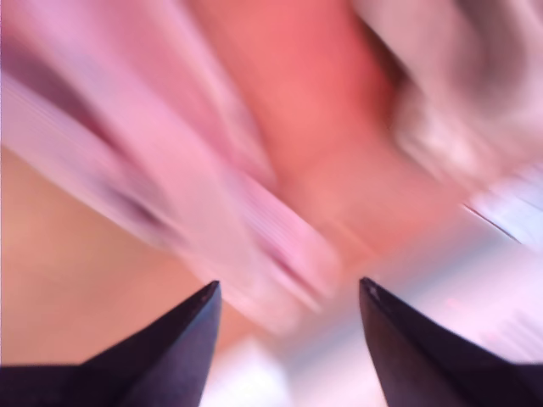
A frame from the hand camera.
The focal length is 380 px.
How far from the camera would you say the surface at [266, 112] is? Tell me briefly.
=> 0.229 m or so.
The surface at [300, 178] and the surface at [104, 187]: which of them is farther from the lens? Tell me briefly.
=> That would be the surface at [300, 178].
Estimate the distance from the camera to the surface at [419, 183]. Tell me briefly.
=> Estimated at 0.276 m.
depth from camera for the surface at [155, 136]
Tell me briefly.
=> I'd say 0.207 m.
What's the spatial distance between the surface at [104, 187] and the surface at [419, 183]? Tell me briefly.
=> I'd say 0.207 m.
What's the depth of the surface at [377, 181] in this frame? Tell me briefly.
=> About 0.267 m from the camera.
